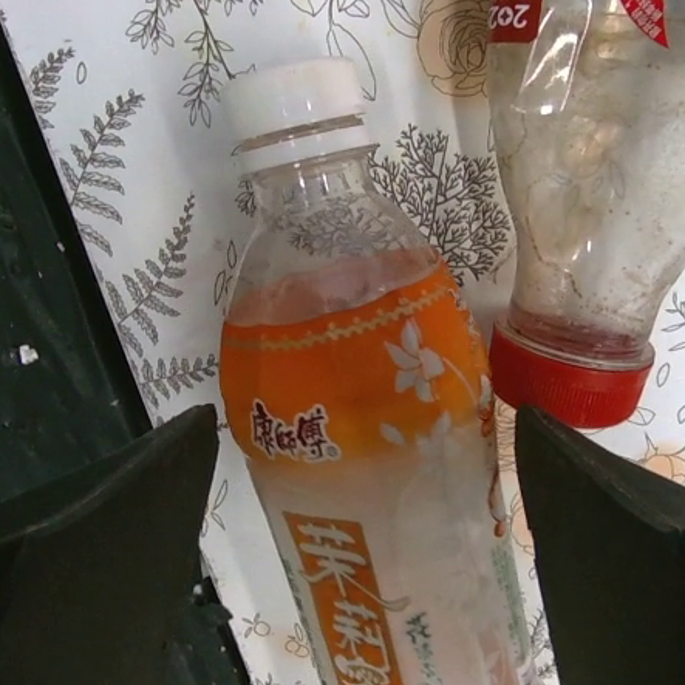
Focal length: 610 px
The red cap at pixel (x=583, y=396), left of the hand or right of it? right
